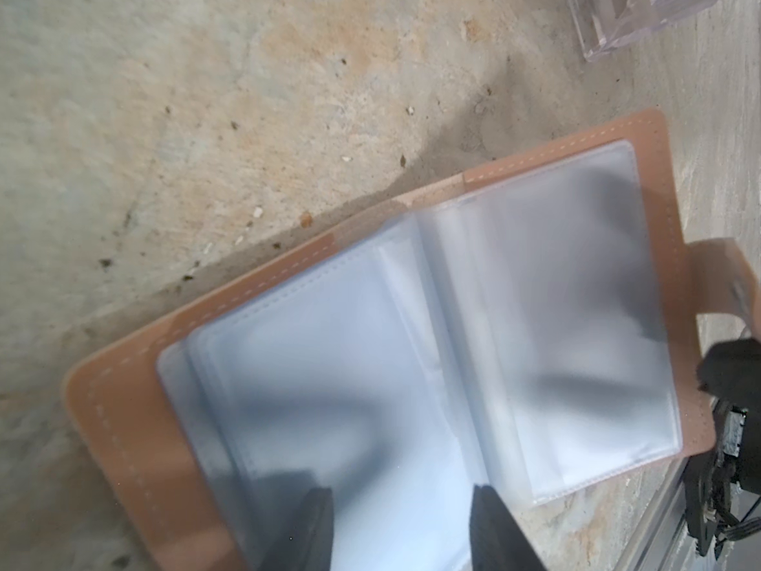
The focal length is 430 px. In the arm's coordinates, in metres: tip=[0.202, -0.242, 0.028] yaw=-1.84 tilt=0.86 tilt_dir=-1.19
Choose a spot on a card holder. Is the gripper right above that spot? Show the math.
Card holder: at (125, 425)
Going straight down, the gripper lands at: (346, 480)
Error right in the picture ≈ -0.046 m
Error up in the picture ≈ 0.024 m
Picture right, in the arm's axes = (cos(yaw), sin(yaw)) = (cos(-1.84), sin(-1.84)) = (-0.266, -0.964)
Picture up, in the arm's axes = (-sin(yaw), cos(yaw)) = (0.964, -0.266)
Move = error right · picture right + error up · picture up = -0.046 · (-0.266, -0.964) + 0.024 · (0.964, -0.266) = (0.035, 0.038) m
New position = tip + move = (0.202, -0.242) + (0.035, 0.038) = (0.237, -0.204) m
Distance to move = √(0.035² + 0.038²) = 0.052 m
Lined up (within 0.02 m)? 0.052 ≥ 0.02, so no
